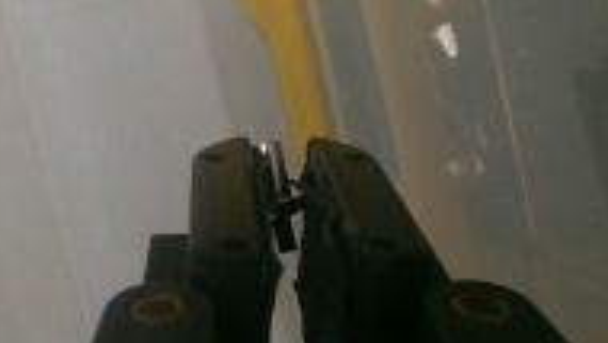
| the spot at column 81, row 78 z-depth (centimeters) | 24.1 |
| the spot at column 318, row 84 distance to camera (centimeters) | 23.7 |
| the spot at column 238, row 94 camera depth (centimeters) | 25.5 |
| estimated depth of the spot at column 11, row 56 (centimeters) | 23.4 |
